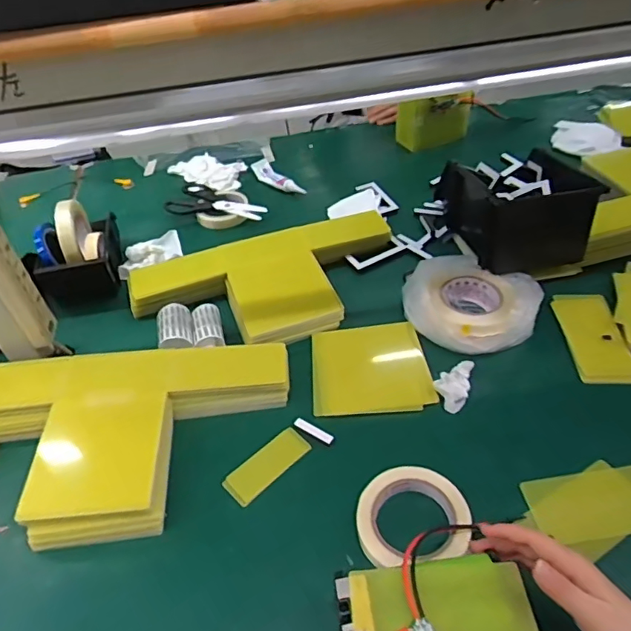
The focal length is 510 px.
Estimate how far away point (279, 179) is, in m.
1.02
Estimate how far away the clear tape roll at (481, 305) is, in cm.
72.1
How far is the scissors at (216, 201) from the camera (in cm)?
98.1
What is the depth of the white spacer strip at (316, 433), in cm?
61.2
